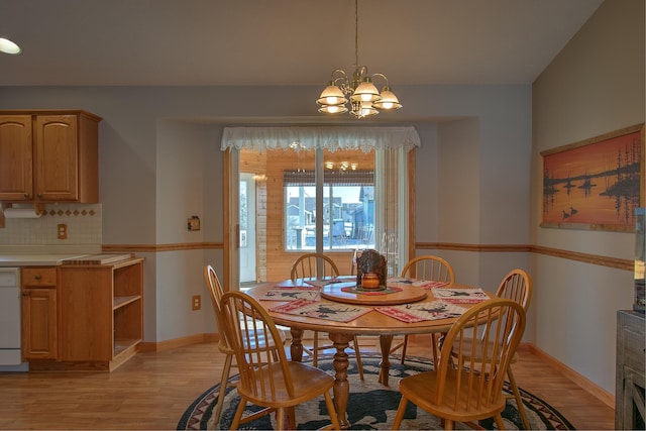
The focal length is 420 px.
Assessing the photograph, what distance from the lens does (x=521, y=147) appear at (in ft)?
12.2

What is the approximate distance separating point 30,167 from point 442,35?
133 inches

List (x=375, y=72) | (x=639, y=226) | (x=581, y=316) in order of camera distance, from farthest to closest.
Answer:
1. (x=375, y=72)
2. (x=581, y=316)
3. (x=639, y=226)

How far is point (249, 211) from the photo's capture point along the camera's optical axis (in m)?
4.21

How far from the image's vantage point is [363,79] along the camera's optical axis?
2.22 m

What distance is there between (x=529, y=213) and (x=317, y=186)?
1.92 m

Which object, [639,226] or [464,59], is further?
[464,59]

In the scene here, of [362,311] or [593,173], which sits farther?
[593,173]

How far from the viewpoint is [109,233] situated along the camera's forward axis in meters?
3.75

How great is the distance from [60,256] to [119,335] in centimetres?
85

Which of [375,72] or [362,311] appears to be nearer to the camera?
[362,311]

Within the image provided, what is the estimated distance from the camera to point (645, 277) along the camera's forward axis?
1.89 meters

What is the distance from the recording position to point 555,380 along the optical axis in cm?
306

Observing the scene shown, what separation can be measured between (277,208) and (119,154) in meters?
1.49

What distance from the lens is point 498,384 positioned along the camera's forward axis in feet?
5.73

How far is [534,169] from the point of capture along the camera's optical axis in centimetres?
365

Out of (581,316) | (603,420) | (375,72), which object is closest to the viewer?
(603,420)

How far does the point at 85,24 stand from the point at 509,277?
11.0 ft

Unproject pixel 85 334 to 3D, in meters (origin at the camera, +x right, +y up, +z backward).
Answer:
(-1.78, -0.89, -3.19)

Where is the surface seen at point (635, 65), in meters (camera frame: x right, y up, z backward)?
(1.83, 0.88, -2.48)

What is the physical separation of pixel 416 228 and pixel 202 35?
2464 mm

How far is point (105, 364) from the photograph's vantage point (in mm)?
3242

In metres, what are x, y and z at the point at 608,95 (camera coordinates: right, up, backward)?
(1.83, 0.77, -2.73)
